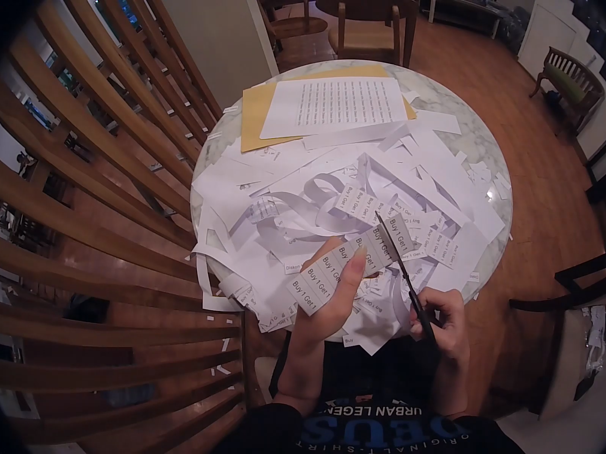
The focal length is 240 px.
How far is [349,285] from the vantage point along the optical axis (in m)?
0.197

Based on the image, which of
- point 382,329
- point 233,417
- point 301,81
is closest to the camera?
point 382,329

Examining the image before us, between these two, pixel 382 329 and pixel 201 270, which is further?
pixel 201 270

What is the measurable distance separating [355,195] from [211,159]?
1.079 feet

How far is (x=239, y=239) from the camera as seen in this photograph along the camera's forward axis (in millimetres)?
379

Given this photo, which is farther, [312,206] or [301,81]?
[301,81]

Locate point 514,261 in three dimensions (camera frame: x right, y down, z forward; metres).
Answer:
(1.070, 0.165, 0.817)

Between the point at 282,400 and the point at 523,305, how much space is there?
119.0 centimetres

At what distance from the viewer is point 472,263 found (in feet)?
0.987

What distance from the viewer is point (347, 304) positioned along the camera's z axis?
200 millimetres

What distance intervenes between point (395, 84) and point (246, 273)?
0.531 m

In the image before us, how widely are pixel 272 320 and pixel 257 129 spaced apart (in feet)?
1.262

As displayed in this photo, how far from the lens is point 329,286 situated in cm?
20.9

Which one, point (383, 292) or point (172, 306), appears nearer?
point (383, 292)

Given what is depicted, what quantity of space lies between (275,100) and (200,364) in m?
0.823

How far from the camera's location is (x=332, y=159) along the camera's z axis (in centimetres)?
40.8

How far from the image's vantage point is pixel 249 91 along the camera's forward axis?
1.760ft

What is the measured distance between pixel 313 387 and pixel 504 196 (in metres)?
0.484

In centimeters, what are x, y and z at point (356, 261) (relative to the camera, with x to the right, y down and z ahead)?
(4.7, 3.0, 19.9)

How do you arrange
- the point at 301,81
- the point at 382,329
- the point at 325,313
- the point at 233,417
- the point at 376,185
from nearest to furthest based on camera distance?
the point at 325,313, the point at 382,329, the point at 376,185, the point at 301,81, the point at 233,417

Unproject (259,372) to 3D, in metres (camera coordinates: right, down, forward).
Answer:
(-0.117, 0.375, 0.515)

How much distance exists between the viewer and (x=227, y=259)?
37.3 centimetres

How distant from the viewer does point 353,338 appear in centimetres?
30.3
